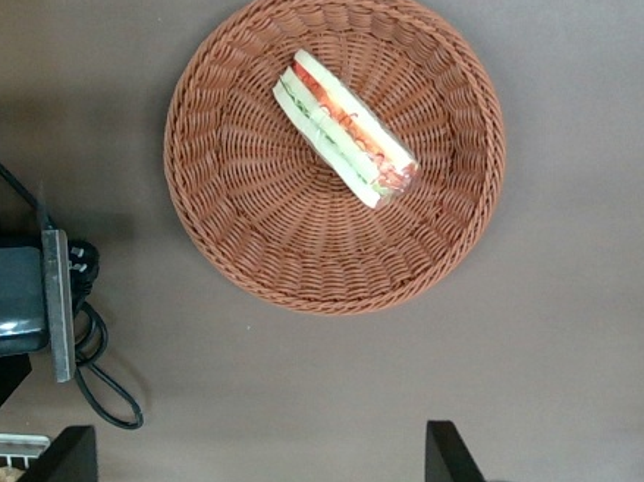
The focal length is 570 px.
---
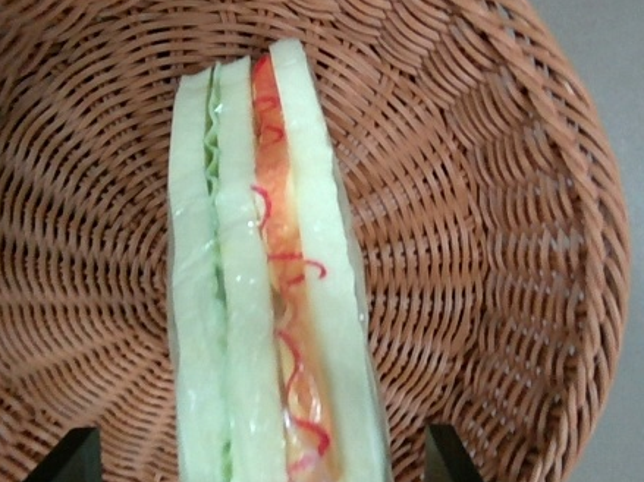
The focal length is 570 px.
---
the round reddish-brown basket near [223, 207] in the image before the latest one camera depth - 53.9 cm
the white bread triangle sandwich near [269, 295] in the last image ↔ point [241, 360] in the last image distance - 1.7 cm
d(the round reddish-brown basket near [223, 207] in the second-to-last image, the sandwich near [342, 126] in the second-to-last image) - 16.2 cm
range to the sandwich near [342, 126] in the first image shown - 43.2 cm
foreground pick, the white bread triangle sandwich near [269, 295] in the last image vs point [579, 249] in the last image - the white bread triangle sandwich near [269, 295] in the last image
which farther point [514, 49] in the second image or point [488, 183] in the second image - point [488, 183] in the second image
